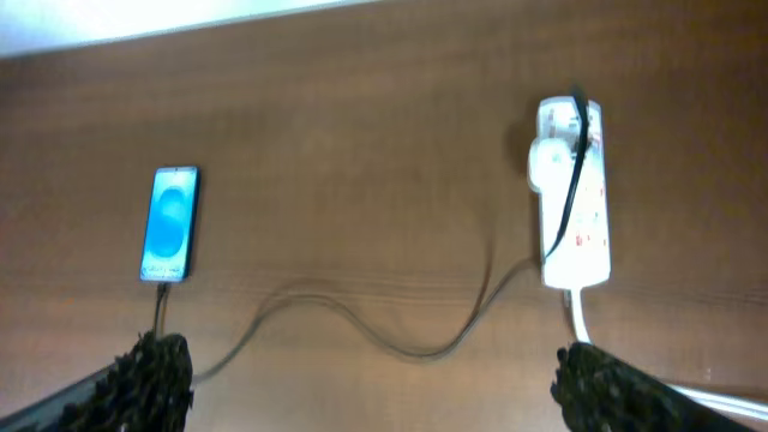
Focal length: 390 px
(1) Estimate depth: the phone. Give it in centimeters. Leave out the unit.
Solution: 55.8
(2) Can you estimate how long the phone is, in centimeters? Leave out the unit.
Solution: 16.3
